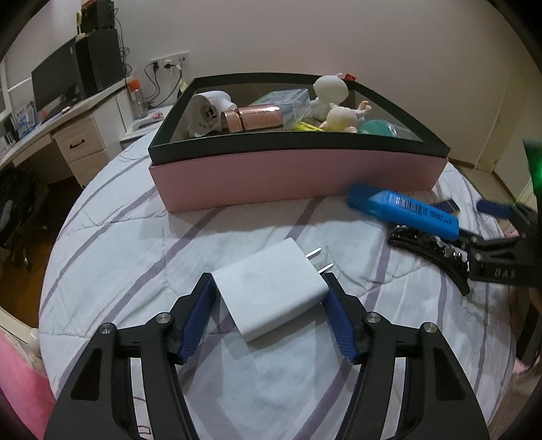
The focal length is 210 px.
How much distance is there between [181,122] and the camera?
0.18m

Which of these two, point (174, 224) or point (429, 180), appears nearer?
point (174, 224)

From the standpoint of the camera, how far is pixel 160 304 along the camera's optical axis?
0.10 m

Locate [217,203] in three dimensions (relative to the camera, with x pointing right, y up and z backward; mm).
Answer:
(-37, 15, -155)

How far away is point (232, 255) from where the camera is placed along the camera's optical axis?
131mm

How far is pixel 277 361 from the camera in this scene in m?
0.09

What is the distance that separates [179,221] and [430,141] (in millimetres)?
270

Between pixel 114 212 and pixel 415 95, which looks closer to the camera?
pixel 114 212

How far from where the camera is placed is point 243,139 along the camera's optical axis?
0.401 feet

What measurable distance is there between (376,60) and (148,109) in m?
1.57

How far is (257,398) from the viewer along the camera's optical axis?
75mm

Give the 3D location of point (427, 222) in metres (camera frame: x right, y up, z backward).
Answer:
(0.124, 0.000, -0.125)

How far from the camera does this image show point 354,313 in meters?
0.08

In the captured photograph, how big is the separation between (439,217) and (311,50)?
133.5 cm

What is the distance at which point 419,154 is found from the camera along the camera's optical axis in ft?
0.48

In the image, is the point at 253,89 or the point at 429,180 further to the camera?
the point at 253,89

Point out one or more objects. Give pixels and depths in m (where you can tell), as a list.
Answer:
- monitor (54, 85)
- blue case (403, 210): 0.134 m
- white plug charger (274, 291): 0.097 m
- black hair clip (430, 250): 0.125 m

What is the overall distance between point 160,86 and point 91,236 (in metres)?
1.29
